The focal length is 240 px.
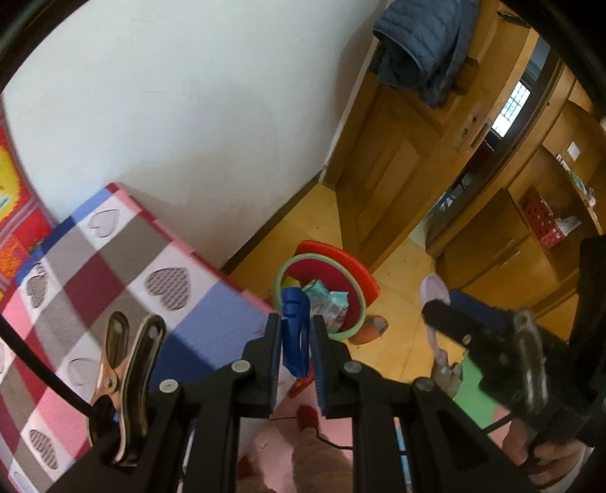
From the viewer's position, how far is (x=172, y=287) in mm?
213

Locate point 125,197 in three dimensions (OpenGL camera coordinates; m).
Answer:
(-0.251, 0.075, -0.261)

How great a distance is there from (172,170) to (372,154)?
0.924m

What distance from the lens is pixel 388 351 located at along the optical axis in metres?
1.001

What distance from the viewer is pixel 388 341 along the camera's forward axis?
103.2 cm

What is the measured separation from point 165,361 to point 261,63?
0.580m

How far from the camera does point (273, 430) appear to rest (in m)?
0.687

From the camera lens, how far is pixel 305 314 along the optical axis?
0.385 ft

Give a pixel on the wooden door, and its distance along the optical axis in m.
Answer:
(394, 178), 0.837 m

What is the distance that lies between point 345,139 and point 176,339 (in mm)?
1351

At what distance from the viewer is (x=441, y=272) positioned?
4.356 feet

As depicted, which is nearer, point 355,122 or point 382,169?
point 382,169

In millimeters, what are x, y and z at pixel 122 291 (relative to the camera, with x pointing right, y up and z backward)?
(-193, -45, -194)

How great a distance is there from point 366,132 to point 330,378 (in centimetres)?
128.4

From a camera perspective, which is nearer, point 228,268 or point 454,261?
point 228,268

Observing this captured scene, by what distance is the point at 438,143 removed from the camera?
585 millimetres

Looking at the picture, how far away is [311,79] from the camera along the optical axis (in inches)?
25.18

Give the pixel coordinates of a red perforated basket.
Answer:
(542, 224)

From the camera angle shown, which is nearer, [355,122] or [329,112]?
[329,112]
